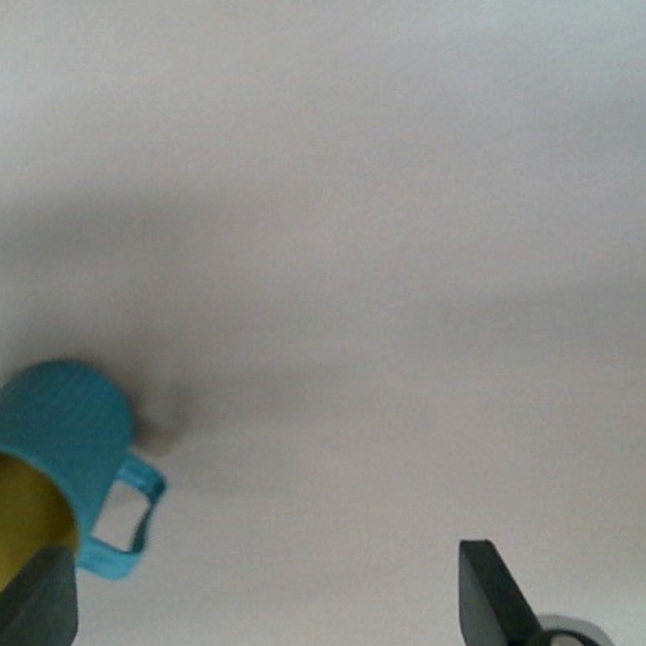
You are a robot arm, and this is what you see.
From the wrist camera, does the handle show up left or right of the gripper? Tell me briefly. Left for the handle.
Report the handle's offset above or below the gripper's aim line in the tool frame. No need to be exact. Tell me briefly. Jog 7 centimeters down.
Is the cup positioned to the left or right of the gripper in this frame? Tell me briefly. Left, that's it.
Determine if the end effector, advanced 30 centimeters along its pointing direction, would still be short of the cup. No
